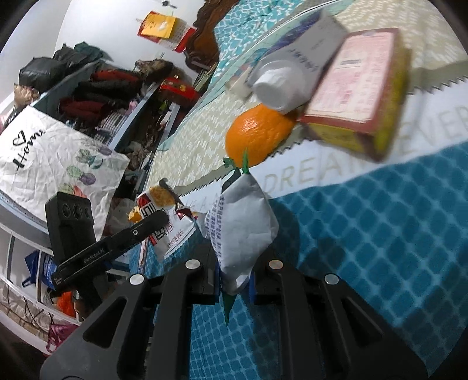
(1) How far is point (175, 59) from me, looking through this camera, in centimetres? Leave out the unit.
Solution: 169.8
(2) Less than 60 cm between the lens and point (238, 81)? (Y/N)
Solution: Y
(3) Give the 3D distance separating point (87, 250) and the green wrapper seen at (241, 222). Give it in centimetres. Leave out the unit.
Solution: 12.5
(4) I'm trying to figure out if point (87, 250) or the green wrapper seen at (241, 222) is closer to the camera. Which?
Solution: green wrapper seen at (241, 222)
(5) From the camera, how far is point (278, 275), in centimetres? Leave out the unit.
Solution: 6.9
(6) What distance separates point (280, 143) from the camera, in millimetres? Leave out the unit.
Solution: 158
